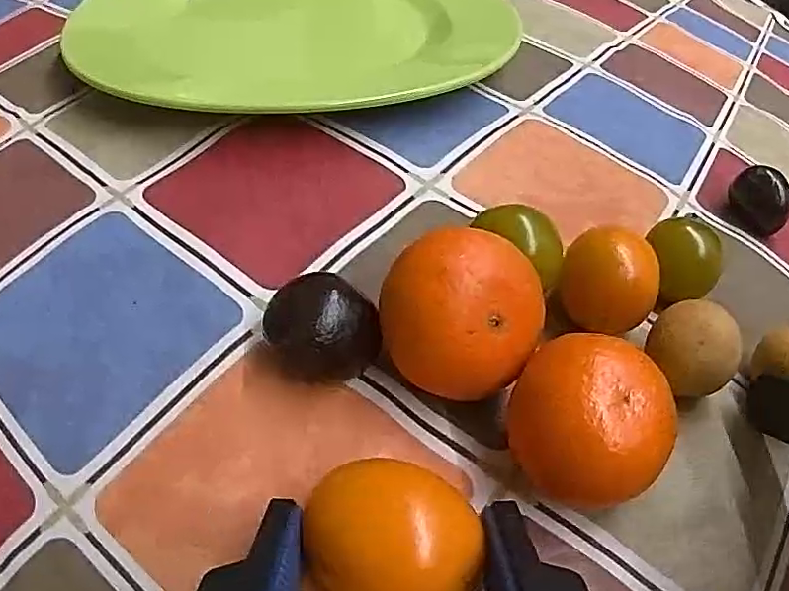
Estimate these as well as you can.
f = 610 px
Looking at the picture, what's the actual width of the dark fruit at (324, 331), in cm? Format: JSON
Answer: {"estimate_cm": 2.8}
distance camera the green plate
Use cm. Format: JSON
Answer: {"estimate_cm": 25.9}
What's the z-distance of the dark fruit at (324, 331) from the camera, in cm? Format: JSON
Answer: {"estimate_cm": 14.0}
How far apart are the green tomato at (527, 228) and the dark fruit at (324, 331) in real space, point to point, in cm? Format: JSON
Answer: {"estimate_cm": 6.3}
